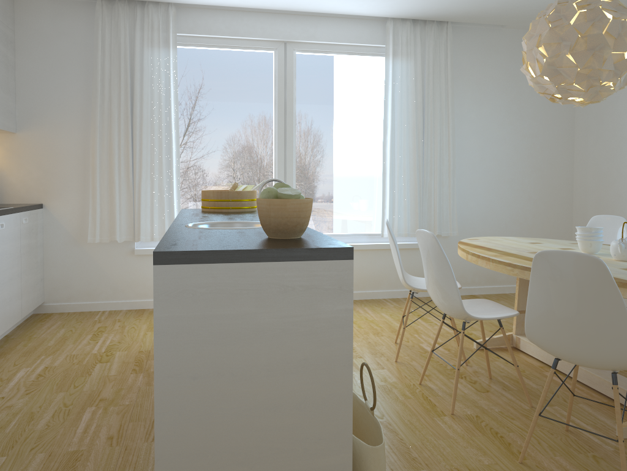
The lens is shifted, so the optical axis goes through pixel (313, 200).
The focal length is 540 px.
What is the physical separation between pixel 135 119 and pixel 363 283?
2603mm

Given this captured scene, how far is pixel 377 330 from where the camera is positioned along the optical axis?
13.7 ft

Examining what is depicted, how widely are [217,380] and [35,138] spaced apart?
383cm

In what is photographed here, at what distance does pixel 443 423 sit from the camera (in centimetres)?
259

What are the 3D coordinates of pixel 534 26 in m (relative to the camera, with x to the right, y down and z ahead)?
(1.25, -0.99, 3.06)

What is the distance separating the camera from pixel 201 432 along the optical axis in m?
1.61

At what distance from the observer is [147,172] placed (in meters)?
4.74

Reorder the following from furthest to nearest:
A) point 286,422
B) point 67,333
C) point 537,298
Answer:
point 67,333 > point 537,298 > point 286,422

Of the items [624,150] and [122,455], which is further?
[624,150]

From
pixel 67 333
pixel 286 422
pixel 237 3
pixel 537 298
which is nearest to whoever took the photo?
pixel 286 422

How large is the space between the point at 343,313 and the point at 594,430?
1.64 meters

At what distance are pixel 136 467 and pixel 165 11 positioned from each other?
3.83m

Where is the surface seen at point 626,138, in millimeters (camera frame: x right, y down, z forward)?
(2892, -580, 5004)

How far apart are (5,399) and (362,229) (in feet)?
11.0

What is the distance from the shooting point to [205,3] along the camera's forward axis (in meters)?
4.77

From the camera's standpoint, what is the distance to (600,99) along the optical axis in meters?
3.02

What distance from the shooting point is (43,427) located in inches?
99.6

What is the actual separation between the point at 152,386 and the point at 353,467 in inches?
63.3

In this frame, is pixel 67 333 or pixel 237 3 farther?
pixel 237 3

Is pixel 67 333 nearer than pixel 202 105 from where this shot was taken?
Yes

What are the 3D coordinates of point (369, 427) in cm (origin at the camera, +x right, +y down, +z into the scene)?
(21, 84, 202)

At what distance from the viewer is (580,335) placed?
204 centimetres

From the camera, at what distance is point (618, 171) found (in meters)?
5.10
